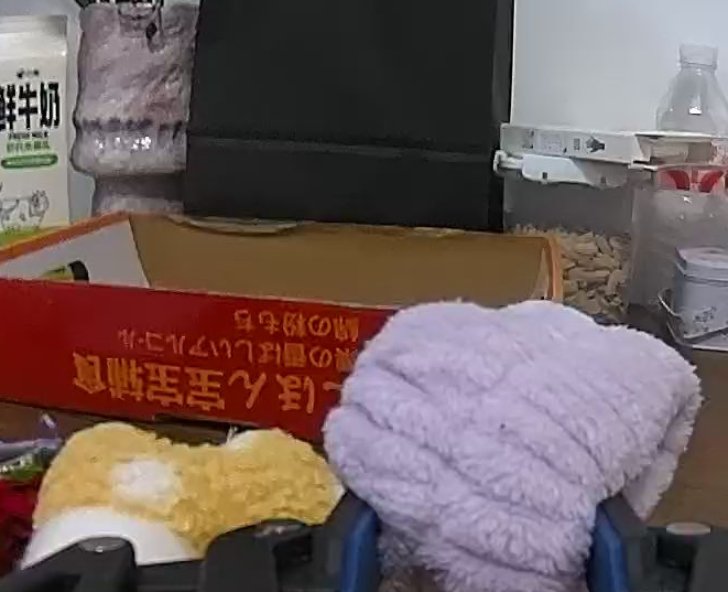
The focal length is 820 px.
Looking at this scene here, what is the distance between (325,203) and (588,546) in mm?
544

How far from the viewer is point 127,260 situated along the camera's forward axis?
619 millimetres

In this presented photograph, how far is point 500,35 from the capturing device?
58.7 centimetres

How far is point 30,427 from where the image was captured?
396 mm

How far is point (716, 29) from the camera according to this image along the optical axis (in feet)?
2.080

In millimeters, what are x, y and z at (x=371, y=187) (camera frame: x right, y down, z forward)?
(5, -83, 632)

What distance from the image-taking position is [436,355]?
136 millimetres

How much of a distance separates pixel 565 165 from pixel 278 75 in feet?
0.786

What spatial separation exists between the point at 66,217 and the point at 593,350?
25.20 inches

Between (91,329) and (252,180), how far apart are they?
0.288 m

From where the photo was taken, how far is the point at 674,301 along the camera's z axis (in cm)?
57.9

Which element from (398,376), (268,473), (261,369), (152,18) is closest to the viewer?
(398,376)

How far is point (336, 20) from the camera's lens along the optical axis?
617mm

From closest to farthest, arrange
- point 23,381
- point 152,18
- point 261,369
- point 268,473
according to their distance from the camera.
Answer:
point 268,473, point 261,369, point 23,381, point 152,18

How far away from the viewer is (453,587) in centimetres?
12.2

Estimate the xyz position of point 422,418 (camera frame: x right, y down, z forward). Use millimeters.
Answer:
(9, 19, 129)

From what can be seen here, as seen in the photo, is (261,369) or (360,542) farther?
(261,369)

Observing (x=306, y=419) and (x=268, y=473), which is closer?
(x=268, y=473)

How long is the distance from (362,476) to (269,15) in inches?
22.43

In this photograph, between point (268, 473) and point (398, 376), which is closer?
point (398, 376)

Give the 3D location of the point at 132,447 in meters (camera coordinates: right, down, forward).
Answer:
(-0.072, 0.046, 0.244)

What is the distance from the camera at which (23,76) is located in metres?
0.656

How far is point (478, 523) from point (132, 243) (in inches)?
21.82
